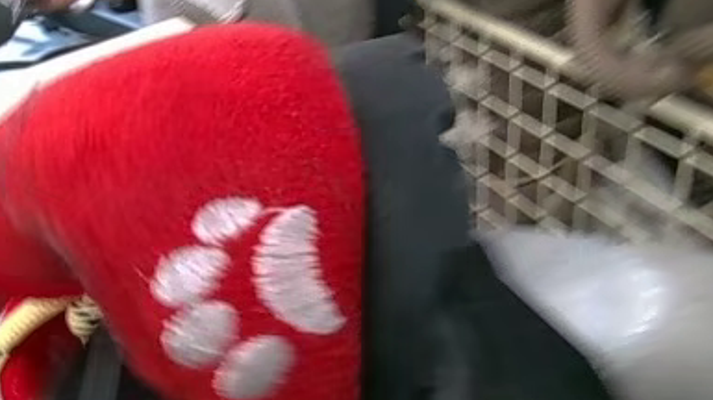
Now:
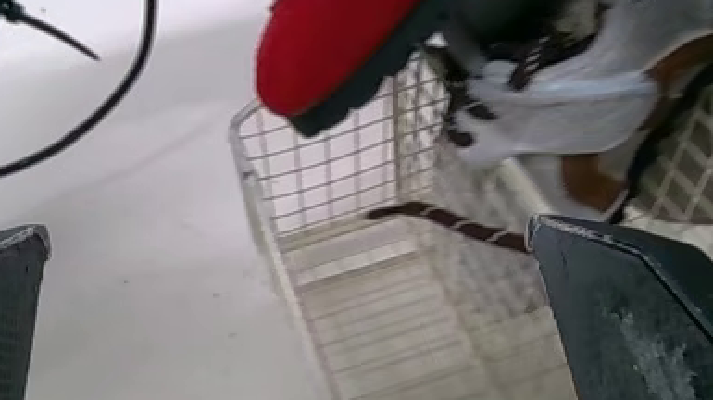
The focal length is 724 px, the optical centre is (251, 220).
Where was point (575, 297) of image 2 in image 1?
on the gripper
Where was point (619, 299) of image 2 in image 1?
on the gripper
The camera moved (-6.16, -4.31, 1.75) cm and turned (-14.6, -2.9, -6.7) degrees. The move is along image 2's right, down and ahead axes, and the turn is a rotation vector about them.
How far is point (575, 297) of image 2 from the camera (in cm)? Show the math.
In image 1: it moves with the camera, so can't triangulate
Depth by eye ≈ 9.1 cm
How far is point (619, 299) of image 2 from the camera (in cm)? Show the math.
In image 1: it moves with the camera, so can't triangulate
Depth by eye ≈ 7.9 cm
